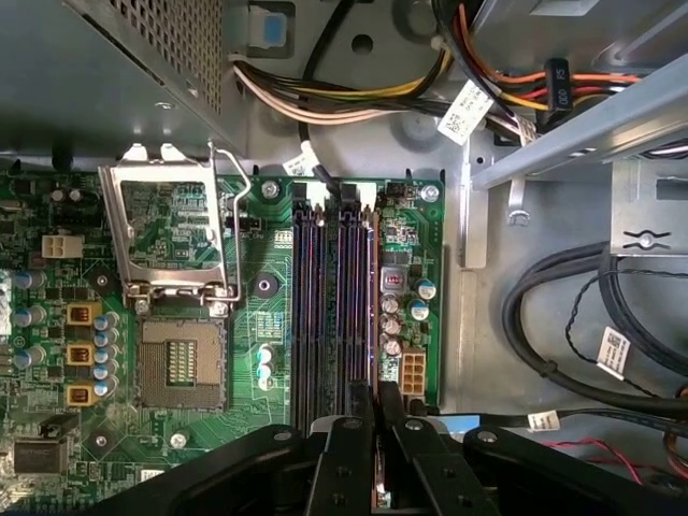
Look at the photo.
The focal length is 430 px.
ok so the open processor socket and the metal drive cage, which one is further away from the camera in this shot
the open processor socket
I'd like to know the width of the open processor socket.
3.9 centimeters
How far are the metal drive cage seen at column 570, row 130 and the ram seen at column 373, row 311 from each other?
10.2 centimeters
